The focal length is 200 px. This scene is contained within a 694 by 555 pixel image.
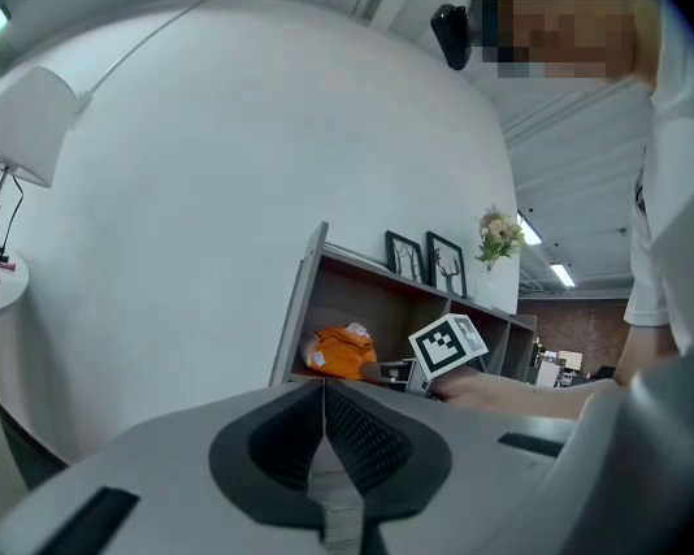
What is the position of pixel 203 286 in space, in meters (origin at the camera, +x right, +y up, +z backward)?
(-0.318, -0.020, -0.369)

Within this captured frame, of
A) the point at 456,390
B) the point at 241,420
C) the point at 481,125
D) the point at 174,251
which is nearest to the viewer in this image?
the point at 241,420

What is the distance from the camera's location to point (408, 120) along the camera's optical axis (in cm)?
65.2

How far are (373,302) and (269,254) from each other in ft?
0.932

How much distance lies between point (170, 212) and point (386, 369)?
1.892 feet

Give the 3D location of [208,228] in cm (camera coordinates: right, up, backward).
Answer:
(-31.9, 11.7, -38.4)

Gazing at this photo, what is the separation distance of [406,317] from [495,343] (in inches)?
13.21

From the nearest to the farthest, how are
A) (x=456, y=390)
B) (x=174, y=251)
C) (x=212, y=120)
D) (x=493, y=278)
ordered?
(x=456, y=390), (x=174, y=251), (x=212, y=120), (x=493, y=278)

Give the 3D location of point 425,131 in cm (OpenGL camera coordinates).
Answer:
(33.2, 59.1, -67.6)

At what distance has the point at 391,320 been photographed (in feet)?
1.703

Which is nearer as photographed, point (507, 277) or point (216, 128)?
point (216, 128)

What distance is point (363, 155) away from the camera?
0.549 metres

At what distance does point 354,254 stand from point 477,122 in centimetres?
121.0

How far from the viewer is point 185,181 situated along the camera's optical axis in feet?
1.207

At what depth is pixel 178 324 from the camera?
0.340 metres

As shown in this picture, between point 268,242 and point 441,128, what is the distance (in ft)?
2.950

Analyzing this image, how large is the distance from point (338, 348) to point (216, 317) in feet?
0.909

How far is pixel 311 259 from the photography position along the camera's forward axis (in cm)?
33.2

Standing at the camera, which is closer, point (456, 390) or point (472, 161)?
point (456, 390)

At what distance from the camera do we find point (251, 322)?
15.59 inches

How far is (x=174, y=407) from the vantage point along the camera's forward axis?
0.306 meters

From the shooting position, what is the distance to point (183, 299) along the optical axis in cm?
35.0

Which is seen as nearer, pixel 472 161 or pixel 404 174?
pixel 404 174
